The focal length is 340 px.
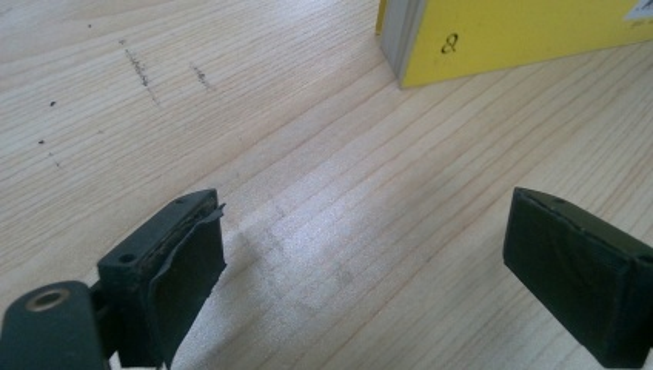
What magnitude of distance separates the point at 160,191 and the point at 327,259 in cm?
6.7

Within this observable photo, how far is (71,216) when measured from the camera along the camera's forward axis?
11.9 cm

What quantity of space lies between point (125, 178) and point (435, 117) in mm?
124

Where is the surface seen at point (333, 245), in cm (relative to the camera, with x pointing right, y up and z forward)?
(0.2, -2.1, 11.8)

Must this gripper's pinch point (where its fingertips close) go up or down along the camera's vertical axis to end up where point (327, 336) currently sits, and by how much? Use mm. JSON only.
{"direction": "down", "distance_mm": 41}

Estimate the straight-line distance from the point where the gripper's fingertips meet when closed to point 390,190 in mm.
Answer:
20

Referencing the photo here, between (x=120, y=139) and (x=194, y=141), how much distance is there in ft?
0.096

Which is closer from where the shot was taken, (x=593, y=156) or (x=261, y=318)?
(x=261, y=318)

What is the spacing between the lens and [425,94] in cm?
14.3

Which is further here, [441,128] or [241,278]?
[441,128]

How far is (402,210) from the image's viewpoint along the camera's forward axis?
0.124 m

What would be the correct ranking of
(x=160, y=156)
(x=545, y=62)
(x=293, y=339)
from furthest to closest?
(x=545, y=62) > (x=160, y=156) > (x=293, y=339)

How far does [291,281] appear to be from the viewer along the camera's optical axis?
11.4 cm

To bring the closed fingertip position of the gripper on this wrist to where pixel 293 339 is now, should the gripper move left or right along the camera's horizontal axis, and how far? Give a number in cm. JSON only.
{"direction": "left", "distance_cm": 2.0}

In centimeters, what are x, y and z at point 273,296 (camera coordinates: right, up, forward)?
(-1.8, -3.7, 11.2)

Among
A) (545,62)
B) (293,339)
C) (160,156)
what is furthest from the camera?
(545,62)

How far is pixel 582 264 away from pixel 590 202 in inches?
3.06

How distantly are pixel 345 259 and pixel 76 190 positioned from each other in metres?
0.103

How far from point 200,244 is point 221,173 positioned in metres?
0.055

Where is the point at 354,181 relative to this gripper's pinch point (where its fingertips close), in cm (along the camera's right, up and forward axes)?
(0.1, 0.9, 1.4)

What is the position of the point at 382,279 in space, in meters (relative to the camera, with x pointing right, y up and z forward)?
(0.019, -0.032, 0.115)

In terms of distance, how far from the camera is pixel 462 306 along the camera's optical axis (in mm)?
112

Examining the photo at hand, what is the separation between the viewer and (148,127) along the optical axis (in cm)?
13.3

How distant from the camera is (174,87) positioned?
0.141m

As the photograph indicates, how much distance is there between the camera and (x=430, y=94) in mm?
143

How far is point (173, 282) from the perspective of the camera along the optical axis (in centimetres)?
6.7

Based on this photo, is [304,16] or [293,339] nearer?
[293,339]
